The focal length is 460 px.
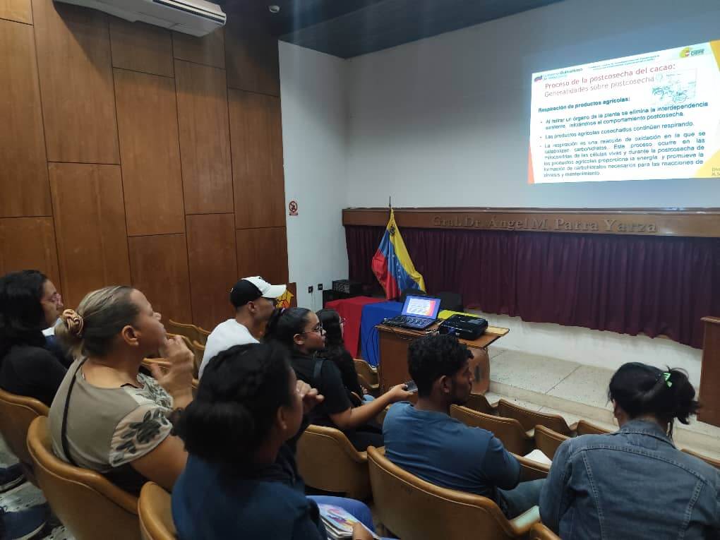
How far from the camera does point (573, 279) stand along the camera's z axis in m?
4.42

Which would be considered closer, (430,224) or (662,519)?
(662,519)

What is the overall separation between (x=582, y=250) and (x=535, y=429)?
110 inches

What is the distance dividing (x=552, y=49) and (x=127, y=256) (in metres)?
4.51

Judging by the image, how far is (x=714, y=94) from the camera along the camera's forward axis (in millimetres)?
3428

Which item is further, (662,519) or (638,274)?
(638,274)

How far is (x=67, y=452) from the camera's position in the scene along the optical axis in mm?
1209

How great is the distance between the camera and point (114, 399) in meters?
1.17

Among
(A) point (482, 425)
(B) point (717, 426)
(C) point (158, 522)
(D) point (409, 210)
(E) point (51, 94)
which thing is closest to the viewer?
(C) point (158, 522)

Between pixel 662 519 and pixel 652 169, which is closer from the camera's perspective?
pixel 662 519

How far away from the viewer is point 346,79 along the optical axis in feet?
20.5

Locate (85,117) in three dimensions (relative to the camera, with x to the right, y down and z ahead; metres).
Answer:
(-2.35, -1.31, 3.92)

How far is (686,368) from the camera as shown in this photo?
3.97m

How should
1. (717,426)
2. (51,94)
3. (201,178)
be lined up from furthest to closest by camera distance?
(201,178) > (51,94) > (717,426)

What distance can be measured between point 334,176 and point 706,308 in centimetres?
432

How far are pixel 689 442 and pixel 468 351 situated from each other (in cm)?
242

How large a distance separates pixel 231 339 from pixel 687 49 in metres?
4.06

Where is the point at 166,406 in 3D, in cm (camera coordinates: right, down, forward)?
(-59, 42, 140)

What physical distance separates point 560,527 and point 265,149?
486 centimetres

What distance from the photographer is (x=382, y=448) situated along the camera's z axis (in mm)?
1624

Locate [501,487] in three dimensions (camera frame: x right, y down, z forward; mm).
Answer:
(447, 686, 1441)

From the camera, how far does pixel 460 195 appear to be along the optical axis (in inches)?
210

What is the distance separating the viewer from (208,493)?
84 cm
